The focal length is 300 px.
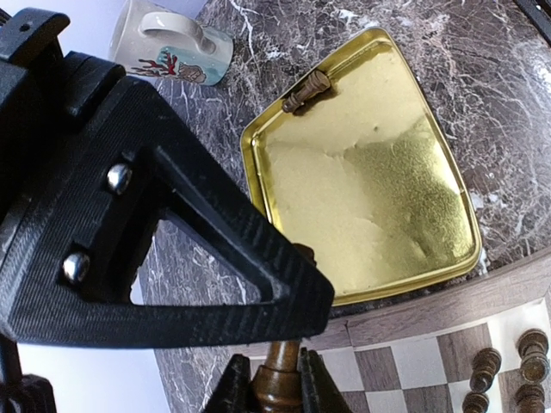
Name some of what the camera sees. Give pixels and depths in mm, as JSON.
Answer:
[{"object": "tray", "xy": [370, 198], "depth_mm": 194}]

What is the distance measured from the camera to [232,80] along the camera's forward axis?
32.6 cm

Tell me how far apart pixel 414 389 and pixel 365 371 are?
36 mm

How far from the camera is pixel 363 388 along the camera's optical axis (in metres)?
0.163

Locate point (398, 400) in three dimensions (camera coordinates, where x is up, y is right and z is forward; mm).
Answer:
(-119, 81, 144)

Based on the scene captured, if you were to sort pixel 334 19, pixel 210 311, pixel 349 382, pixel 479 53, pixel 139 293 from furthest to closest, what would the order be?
pixel 139 293, pixel 334 19, pixel 349 382, pixel 479 53, pixel 210 311

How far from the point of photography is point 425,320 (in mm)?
139

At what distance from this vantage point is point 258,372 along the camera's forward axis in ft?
0.248

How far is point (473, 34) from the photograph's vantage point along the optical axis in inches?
5.20

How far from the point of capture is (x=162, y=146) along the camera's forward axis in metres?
0.063

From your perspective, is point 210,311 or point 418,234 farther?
point 418,234

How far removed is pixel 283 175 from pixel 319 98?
74 mm

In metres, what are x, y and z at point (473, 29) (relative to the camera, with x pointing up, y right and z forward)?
(0.113, 0.130, 0.132)

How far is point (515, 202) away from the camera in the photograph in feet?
0.405

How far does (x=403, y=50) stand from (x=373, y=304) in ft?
0.587

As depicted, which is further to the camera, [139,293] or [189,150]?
[139,293]

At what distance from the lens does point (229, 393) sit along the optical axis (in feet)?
0.213

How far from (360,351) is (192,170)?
0.162 metres
